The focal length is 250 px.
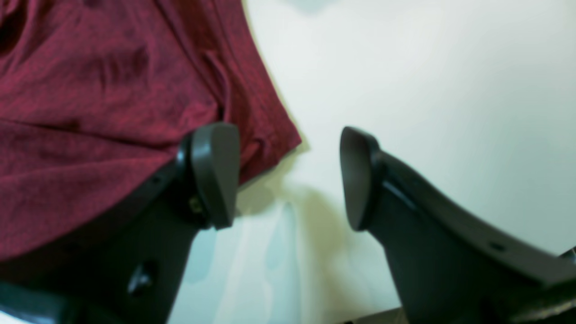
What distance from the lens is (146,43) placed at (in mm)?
149

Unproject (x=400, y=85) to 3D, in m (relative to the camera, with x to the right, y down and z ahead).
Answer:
(0.086, -0.059, 0.188)

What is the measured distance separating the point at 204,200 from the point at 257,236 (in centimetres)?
8.6

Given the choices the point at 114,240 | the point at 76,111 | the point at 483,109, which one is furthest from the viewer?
the point at 483,109

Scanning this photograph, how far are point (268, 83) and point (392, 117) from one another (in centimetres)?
9.6

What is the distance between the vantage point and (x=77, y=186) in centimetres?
13.6

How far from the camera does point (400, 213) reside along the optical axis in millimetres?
73

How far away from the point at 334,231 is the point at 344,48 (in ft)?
0.431

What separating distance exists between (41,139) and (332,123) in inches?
6.77

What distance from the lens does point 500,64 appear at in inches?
8.32

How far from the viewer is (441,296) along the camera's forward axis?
60mm

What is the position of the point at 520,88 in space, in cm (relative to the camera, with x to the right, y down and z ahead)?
(20.5, -6.5, 21.5)

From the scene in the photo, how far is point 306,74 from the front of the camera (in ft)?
0.563

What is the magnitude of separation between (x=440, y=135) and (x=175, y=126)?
0.635ft

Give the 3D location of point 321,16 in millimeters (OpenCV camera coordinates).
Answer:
(23, -105, 176)

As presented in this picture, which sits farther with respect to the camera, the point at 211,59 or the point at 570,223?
the point at 570,223

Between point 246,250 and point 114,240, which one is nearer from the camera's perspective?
point 114,240

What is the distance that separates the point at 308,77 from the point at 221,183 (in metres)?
0.117

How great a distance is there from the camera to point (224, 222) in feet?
0.291

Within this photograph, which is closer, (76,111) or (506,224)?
(76,111)

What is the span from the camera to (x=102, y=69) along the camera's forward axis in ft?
0.468

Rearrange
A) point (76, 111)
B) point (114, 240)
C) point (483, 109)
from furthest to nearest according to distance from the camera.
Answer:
1. point (483, 109)
2. point (76, 111)
3. point (114, 240)

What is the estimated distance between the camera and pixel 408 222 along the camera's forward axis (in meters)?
0.069
